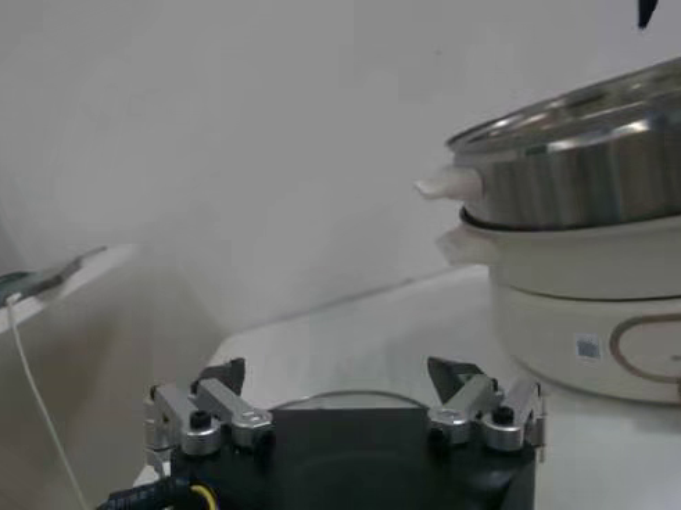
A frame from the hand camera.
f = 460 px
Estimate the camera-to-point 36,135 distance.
Roughly 0.699 meters
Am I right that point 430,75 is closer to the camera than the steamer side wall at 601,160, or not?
No
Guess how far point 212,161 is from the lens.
Roughly 0.707 meters
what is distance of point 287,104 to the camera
Roughly 0.685 meters
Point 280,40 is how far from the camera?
Roughly 0.663 meters
